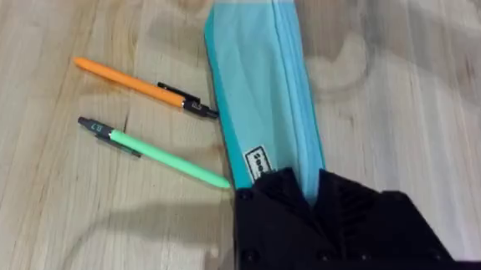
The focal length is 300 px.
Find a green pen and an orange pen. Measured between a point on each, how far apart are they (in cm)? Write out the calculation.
Green pen: at (132, 145), depth ≈ 26.4 cm
Orange pen: at (166, 93), depth ≈ 27.9 cm
Gap across the image ≈ 5.5 cm
Depth gap = 27.9 − 26.4 = 1.5 cm
Distance = √(gap across the image² + depth gap²) = √(5.5² + 1.5²) = 5.7 cm
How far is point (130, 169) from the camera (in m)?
0.266
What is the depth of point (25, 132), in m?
0.272
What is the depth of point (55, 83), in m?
0.286
